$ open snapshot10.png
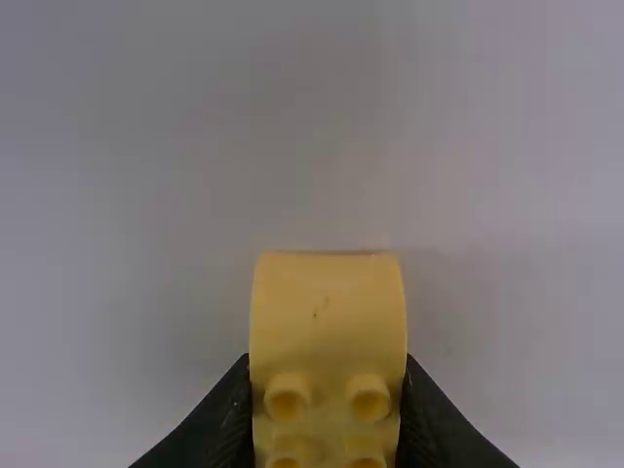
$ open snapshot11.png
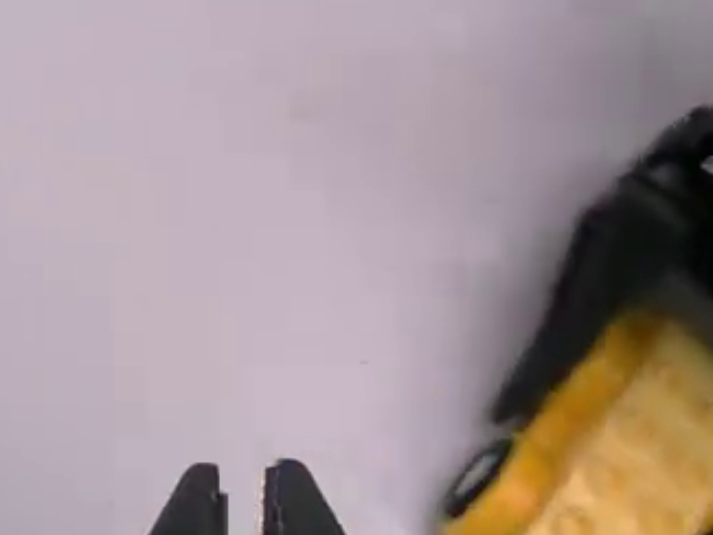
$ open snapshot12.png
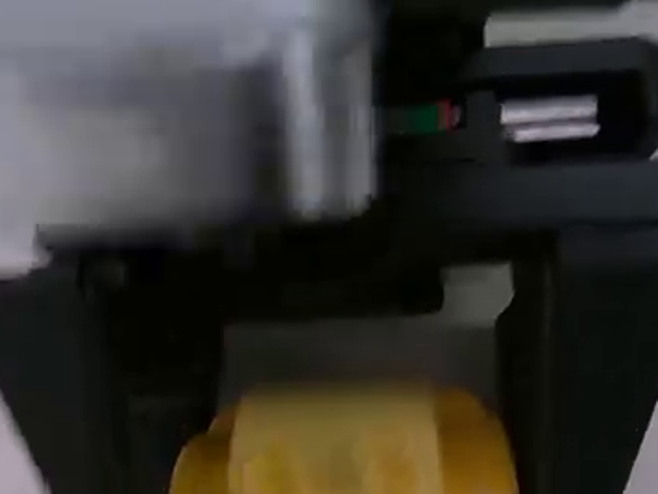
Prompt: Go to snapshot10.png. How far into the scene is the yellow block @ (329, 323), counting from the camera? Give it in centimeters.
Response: About 7.7 centimeters.

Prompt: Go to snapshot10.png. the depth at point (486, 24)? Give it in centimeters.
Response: I'd estimate 8.0 centimeters.

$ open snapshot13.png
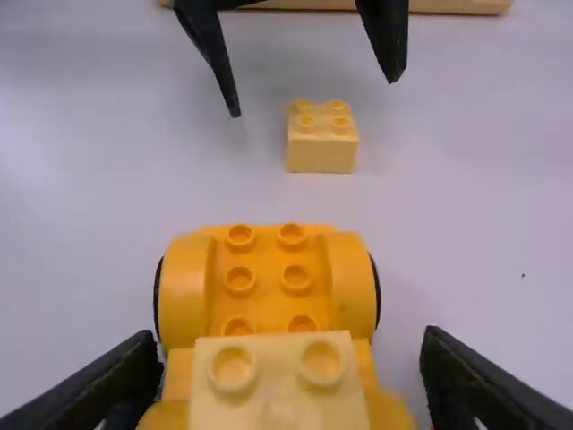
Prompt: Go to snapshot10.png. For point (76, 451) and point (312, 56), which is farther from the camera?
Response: Point (76, 451), I'd say.

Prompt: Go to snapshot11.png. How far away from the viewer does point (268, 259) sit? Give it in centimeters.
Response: Around 28.0 centimeters.

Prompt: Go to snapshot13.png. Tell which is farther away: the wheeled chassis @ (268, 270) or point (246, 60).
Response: Point (246, 60).

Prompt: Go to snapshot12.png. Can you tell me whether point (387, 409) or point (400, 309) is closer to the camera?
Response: Point (387, 409), it seems.

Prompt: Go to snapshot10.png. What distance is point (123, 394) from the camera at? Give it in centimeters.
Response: I'd estimate 10.6 centimeters.

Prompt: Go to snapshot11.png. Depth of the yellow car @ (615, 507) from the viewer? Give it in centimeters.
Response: About 23.2 centimeters from the camera.

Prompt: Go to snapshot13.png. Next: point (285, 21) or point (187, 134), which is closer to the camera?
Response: Closer: point (187, 134)

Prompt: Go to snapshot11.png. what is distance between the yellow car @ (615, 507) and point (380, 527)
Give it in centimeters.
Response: It comes to 6.6 centimeters.

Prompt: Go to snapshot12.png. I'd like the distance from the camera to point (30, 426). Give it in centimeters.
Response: Looks like 10.3 centimeters.

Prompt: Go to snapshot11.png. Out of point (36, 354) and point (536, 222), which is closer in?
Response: Point (36, 354) is the nearer one.

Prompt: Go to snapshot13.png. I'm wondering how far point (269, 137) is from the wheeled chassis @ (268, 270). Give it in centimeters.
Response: Estimated: 11.2 centimeters.

